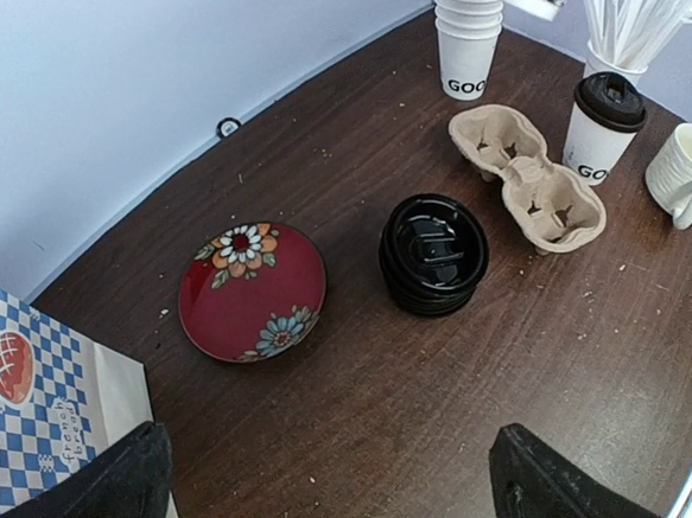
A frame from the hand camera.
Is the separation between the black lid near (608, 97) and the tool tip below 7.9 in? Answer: No
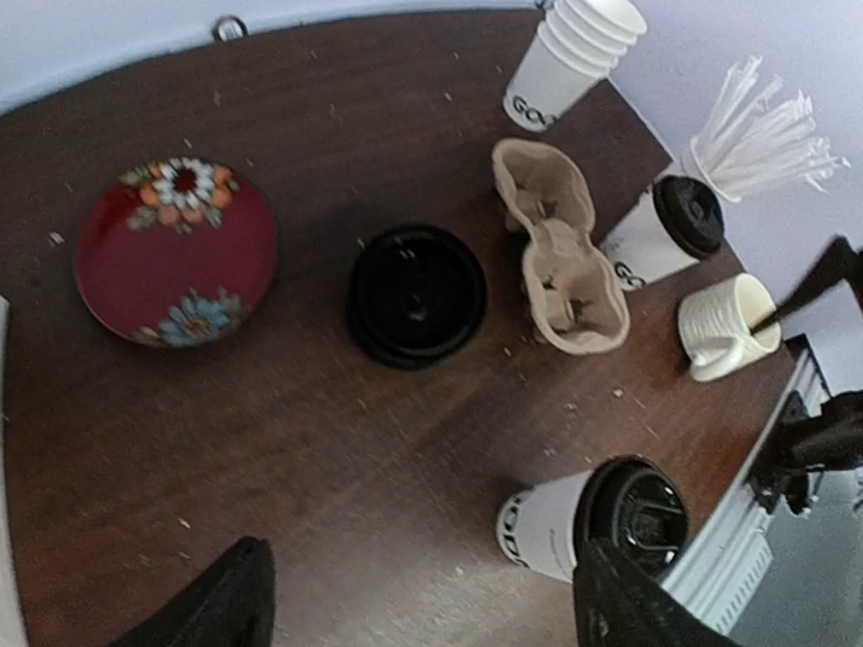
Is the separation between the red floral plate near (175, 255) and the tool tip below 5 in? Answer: No
